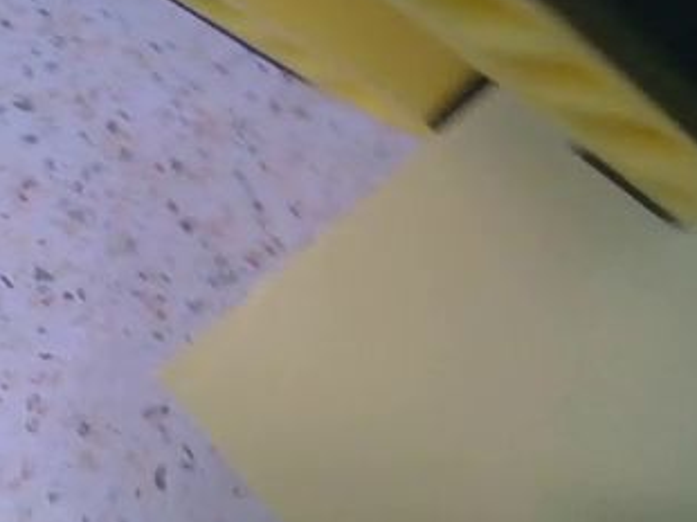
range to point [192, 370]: 15.8 centimeters
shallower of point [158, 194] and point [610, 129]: Point [610, 129]
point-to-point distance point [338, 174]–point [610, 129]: 8.9 centimeters
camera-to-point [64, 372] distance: 15.9 centimeters
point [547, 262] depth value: 16.0 centimeters
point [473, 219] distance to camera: 16.3 centimeters
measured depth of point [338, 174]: 16.7 centimeters
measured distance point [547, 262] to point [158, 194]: 7.3 centimeters
